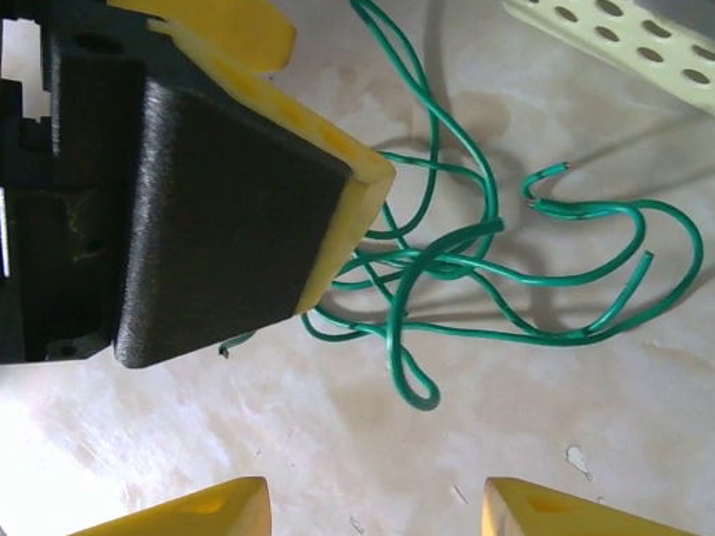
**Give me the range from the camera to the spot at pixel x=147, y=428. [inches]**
roughly 9.6 in

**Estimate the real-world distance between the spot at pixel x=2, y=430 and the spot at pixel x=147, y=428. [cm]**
roughly 9.4 cm

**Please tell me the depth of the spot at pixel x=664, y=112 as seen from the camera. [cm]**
roughly 18.2 cm

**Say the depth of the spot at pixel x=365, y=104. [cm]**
roughly 22.4 cm

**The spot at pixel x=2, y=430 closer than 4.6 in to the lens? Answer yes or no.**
no

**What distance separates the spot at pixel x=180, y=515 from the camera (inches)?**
roughly 2.9 in

